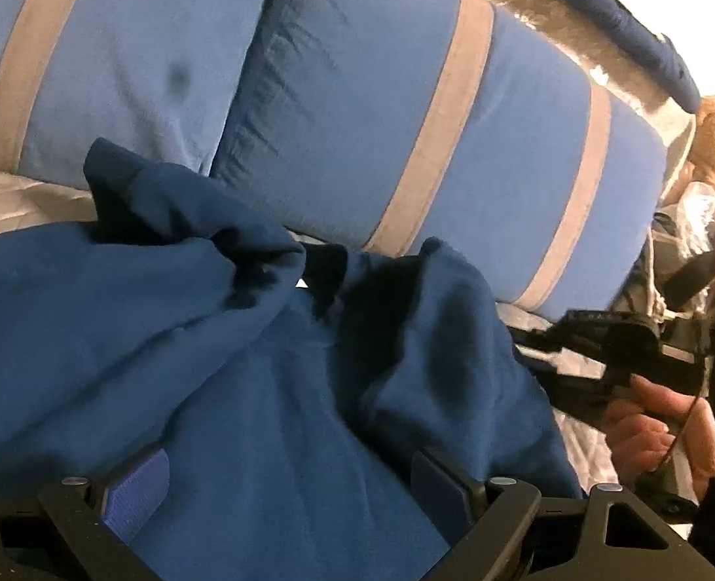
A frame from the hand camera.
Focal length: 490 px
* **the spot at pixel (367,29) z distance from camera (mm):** 376
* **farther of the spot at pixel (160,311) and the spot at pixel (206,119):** spot at pixel (206,119)
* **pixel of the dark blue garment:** (99,333)
